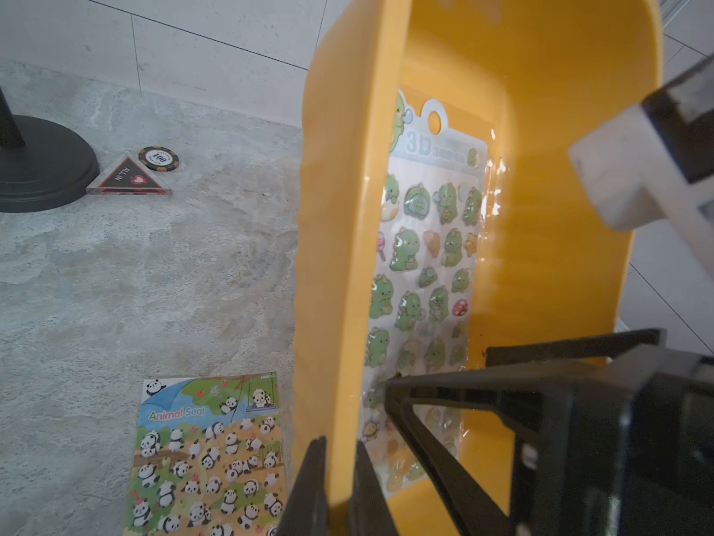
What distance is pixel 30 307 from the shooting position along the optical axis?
7.83 inches

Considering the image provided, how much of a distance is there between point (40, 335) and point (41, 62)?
351 mm

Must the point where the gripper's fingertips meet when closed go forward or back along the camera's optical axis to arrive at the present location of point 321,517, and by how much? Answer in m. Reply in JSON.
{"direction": "back", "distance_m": 0.035}

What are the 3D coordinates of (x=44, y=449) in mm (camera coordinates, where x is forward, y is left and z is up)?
(162, 182, -99)

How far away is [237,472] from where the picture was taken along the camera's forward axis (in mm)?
189

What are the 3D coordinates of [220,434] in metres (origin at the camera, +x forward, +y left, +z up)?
(0.199, 0.095, -0.107)

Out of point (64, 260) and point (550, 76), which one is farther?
point (64, 260)

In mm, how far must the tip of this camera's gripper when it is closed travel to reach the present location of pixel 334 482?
30

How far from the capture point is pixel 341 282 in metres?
0.069

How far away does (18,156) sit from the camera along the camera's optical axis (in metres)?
0.246

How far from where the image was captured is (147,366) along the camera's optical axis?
0.206 metres

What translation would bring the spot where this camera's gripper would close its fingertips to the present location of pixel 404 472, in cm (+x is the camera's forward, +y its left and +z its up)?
(7.7, -3.1, -5.6)

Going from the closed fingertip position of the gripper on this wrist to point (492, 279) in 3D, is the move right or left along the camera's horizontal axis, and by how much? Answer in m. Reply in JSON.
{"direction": "right", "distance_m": 0.093}

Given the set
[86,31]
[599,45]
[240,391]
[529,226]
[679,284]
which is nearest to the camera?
[599,45]

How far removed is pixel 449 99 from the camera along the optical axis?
0.520 ft

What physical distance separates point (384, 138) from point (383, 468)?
0.162 meters

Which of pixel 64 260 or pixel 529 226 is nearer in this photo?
pixel 529 226

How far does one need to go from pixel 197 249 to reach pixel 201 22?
0.323 m

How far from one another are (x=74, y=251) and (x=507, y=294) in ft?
1.093

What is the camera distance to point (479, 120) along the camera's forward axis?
0.570 feet

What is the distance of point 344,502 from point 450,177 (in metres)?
0.149

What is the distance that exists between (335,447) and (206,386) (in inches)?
7.35

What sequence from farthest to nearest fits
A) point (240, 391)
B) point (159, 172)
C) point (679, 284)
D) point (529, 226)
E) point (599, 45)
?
1. point (679, 284)
2. point (159, 172)
3. point (240, 391)
4. point (529, 226)
5. point (599, 45)

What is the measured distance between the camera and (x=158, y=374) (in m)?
0.206

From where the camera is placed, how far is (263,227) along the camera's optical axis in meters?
0.324

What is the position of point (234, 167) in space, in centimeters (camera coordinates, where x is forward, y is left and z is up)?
(36.3, 15.2, 11.4)

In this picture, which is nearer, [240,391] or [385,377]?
[385,377]
